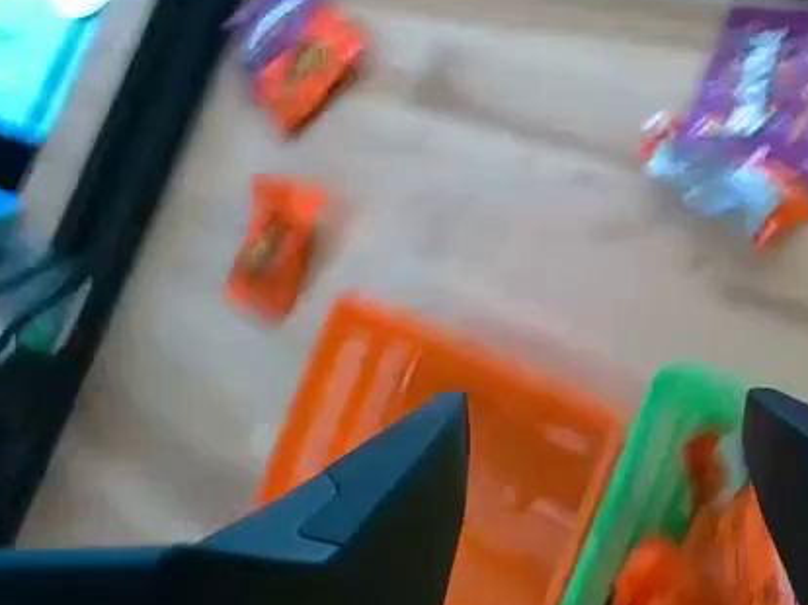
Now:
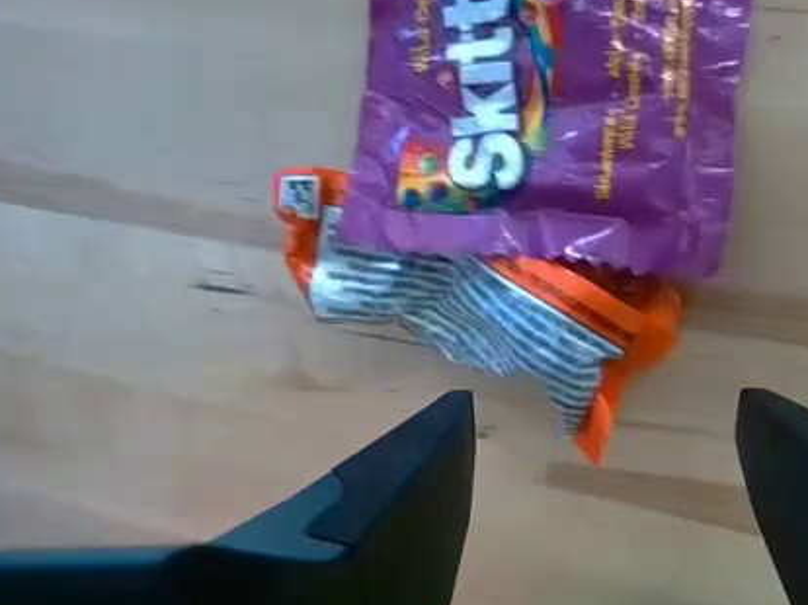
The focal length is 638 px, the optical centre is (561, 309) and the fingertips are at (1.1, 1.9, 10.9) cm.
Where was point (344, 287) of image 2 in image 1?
[664, 168]
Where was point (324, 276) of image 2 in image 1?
[656, 162]
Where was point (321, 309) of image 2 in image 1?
[653, 172]
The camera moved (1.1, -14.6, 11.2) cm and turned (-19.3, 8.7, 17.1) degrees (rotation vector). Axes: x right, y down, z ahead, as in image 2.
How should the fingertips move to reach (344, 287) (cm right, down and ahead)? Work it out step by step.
Same point in image 1: (664, 168)
Lens distortion: small
Without the rotation = (664, 168) rotated by (19.3, -8.7, -17.1) degrees = (487, -95)
Parallax in y = -95 − 287 = -382 px
Pixels from centre = -95 − 309 = -404 px
Depth = (focal length × move down − pixels from centre × move ahead) ÷ parallax = (638 × (-14.6) − (-404) × 11.2) ÷ (-382) = (-9314.8 − (-4524.8)) ÷ (-382) = -4790 ÷ (-382) = 12.5 cm
Right of the camera = (x − centre x) × depth ÷ focal length = (344 − 561) × 12.5 ÷ 638 = -4.3 cm
Down from the camera = (y − centre y) × depth ÷ focal length = (287 − 309) × 12.5 ÷ 638 = -0.4 cm
Offset = (right, down, depth) − fingertips = (-4.3, -0.4, 12.5) − (1.1, 1.9, 10.9) = (-5.4, -2.3, 1.6) cm
Would closing now pinch that exact spot? no
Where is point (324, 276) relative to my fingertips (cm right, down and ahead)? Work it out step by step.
Same point in image 1: (656, 162)
Lens distortion: small
Without the rotation = (656, 162) rotated by (19.3, -8.7, -17.1) degrees = (476, -100)
Parallax in y = -100 − 276 = -376 px
Pixels from centre = -100 − 309 = -409 px
Depth = (focal length × move down − pixels from centre × move ahead) ÷ parallax = (638 × (-14.6) − (-409) × 11.2) ÷ (-376) = (-9314.8 − (-4580.8)) ÷ (-376) = -4734 ÷ (-376) = 12.6 cm
Right of the camera = (x − centre x) × depth ÷ focal length = (324 − 561) × 12.6 ÷ 638 = -4.7 cm
Down from the camera = (y − centre y) × depth ÷ focal length = (276 − 309) × 12.6 ÷ 638 = -0.7 cm
Offset = (right, down, depth) − fingertips = (-4.7, -0.7, 12.6) − (1.1, 1.9, 10.9) = (-5.8, -2.6, 1.7) cm
Would closing now pinch that exact spot? no
